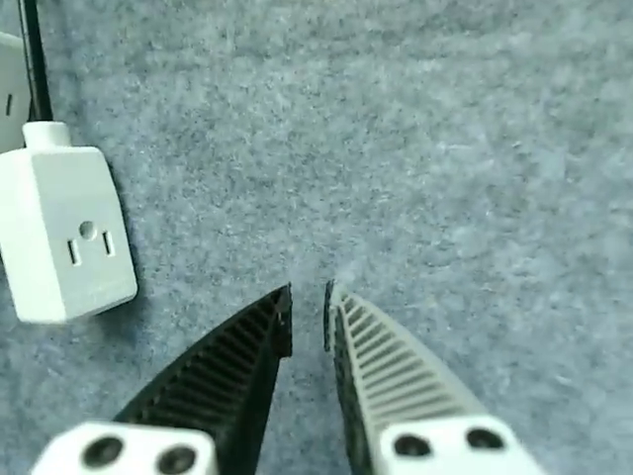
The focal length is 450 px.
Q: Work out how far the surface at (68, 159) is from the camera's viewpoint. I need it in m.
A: Roughly 0.123 m from the viewpoint.
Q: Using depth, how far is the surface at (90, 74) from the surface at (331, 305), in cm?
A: I get 10.0 cm.
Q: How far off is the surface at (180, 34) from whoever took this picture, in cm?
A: It's about 12.7 cm away.
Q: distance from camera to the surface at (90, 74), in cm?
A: Around 13.6 cm.
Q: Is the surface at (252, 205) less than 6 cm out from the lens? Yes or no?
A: no
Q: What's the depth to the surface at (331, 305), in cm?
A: Depth: 11.7 cm.
